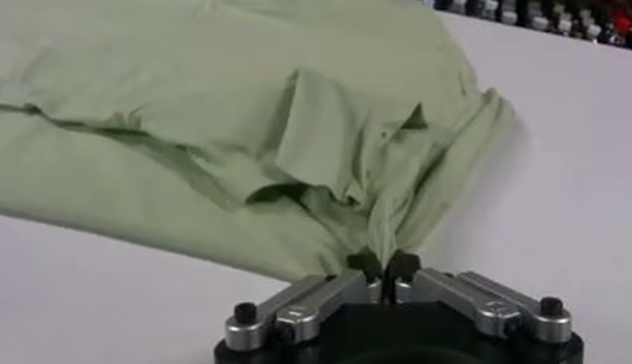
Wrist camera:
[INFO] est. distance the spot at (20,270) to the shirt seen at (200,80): 7in
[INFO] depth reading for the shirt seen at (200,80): 14in
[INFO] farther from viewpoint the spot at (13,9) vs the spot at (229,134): the spot at (13,9)
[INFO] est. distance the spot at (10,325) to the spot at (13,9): 13in
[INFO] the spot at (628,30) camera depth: 44in
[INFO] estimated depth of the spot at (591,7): 48in
